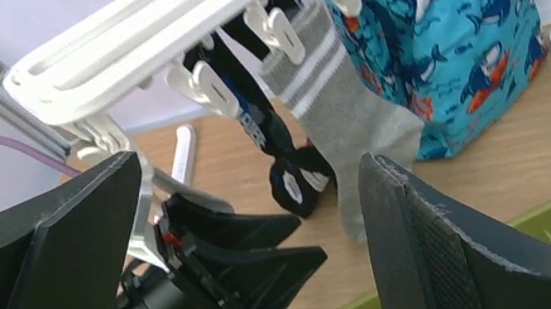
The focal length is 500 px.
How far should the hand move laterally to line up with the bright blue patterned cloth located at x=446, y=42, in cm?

18 centimetres right

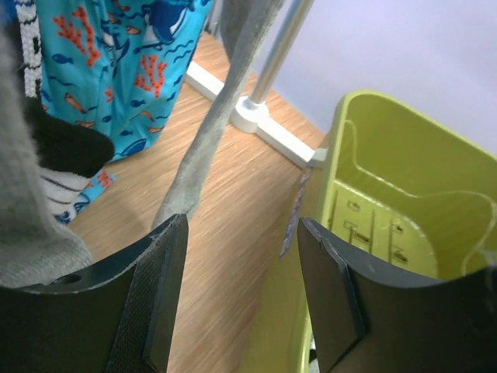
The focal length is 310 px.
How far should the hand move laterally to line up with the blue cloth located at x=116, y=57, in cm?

12 centimetres left

